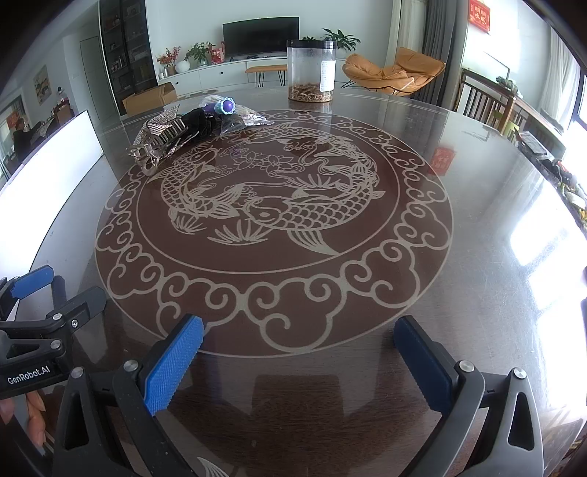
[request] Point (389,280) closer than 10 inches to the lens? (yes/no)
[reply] yes
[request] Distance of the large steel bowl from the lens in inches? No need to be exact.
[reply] The camera can't see the large steel bowl from here.
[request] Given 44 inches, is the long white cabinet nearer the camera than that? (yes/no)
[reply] no
